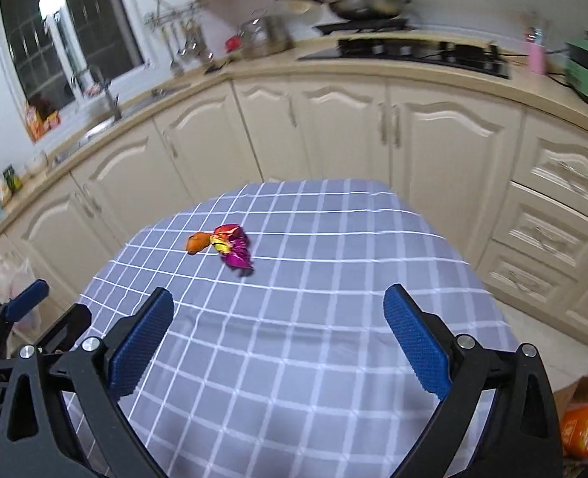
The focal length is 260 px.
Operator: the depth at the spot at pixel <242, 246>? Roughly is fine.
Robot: 0.30 metres
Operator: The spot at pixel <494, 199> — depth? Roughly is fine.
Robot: 0.60 metres
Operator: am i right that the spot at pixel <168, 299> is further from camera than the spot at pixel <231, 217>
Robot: nope
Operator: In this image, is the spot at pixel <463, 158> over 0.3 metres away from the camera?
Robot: yep
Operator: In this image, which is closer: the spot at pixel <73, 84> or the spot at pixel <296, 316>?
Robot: the spot at pixel <296, 316>
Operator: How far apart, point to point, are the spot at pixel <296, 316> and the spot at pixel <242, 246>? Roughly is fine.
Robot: 0.11 metres
